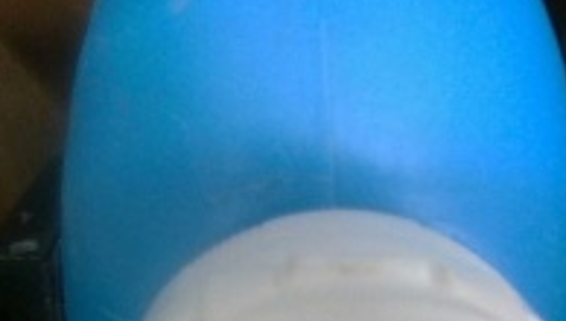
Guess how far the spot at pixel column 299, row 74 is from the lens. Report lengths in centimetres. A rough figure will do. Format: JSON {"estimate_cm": 6}
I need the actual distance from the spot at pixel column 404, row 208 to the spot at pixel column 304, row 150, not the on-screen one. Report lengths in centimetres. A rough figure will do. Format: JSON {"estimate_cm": 1}
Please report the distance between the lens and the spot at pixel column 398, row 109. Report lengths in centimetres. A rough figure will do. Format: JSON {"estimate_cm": 7}
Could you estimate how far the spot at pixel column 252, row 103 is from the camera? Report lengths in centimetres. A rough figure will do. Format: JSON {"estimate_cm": 6}
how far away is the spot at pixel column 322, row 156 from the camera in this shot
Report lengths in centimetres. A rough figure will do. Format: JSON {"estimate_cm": 6}
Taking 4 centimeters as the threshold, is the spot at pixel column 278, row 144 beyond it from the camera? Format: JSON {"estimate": true}
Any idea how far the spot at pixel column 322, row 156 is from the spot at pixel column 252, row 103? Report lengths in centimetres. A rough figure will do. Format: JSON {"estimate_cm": 1}
